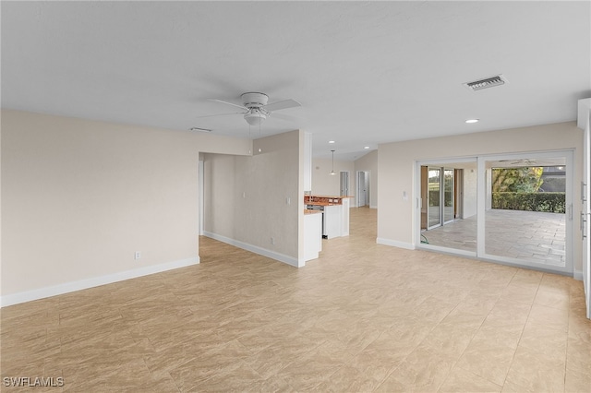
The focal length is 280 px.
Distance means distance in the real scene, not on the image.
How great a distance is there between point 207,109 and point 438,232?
6.79 m

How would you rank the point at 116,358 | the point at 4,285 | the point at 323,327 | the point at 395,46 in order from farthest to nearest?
the point at 4,285, the point at 323,327, the point at 116,358, the point at 395,46

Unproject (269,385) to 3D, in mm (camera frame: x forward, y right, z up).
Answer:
(2082, -196, -1408)

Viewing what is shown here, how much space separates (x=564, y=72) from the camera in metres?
2.39

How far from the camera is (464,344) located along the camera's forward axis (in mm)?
2578

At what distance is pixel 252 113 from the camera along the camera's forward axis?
296 cm

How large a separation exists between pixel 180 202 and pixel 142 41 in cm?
360

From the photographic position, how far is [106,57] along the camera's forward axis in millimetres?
2094

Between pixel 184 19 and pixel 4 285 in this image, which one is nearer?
pixel 184 19

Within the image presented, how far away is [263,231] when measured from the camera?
5.82m

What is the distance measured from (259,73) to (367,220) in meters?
8.95

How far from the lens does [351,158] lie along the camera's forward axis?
14.6m

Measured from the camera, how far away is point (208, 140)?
5375 millimetres

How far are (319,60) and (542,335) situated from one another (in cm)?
333

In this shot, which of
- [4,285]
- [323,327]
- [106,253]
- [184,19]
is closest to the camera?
[184,19]

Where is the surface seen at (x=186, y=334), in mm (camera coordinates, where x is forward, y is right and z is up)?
(2793, -1085, -1380)

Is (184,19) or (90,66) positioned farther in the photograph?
(90,66)

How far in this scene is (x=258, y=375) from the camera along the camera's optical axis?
2.19 meters

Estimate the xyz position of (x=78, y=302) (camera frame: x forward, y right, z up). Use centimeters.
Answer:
(360, -279, -136)

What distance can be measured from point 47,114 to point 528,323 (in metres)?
6.35

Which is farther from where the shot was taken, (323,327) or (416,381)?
(323,327)

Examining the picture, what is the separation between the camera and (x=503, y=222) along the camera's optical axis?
5922mm

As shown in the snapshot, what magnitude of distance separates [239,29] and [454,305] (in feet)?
12.1
